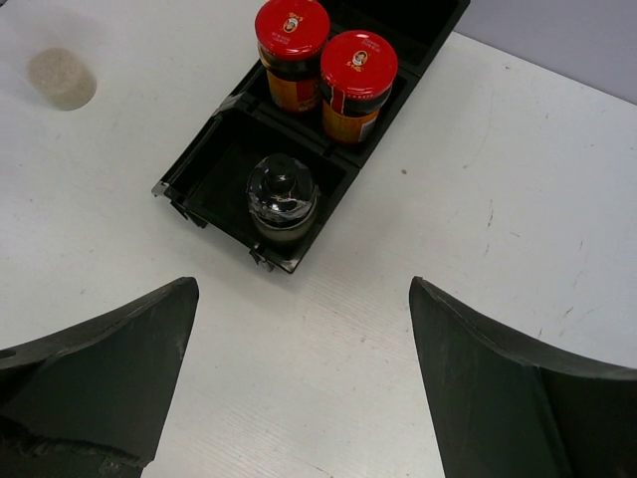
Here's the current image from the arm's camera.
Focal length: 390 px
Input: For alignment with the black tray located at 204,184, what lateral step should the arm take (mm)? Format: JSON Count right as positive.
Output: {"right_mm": -126}
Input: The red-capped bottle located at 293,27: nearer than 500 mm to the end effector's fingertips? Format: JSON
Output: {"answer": true}
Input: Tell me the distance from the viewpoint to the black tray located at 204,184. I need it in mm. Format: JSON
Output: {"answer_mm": 443}
